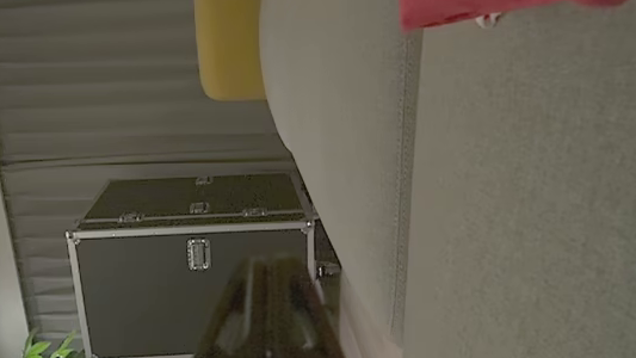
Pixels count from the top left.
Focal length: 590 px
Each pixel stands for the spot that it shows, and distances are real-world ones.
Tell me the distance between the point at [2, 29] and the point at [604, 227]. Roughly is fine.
393 cm.

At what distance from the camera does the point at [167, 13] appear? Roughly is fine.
352 cm.

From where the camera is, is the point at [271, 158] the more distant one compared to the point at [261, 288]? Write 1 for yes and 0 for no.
1

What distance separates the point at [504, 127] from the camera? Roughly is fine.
25 cm.

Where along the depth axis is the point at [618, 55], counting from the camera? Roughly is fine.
18 cm.

